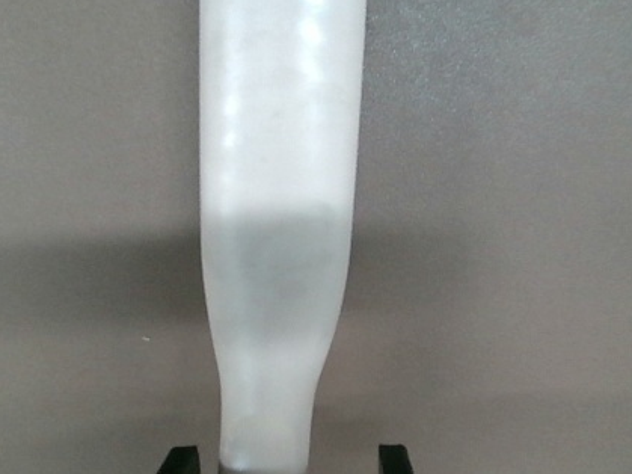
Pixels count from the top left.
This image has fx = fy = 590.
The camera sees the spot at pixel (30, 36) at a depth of 0.183 m.
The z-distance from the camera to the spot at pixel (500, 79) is 0.179 m.
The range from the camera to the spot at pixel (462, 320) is 0.192 m.
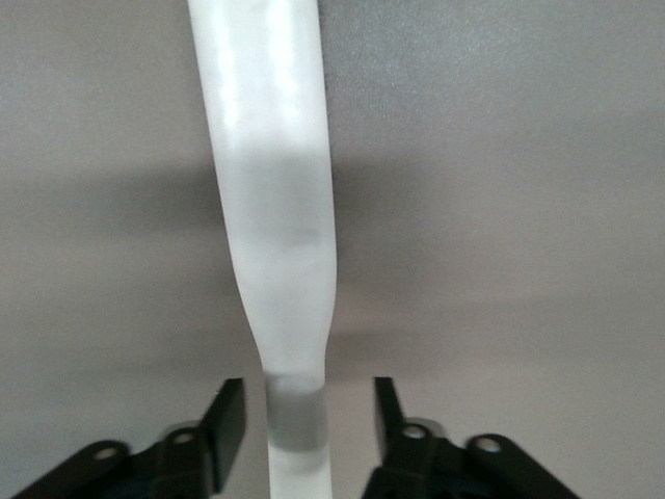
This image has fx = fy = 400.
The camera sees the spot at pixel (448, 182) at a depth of 0.178 m.
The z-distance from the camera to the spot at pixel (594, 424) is 0.217 m.
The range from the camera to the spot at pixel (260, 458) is 0.230 m.
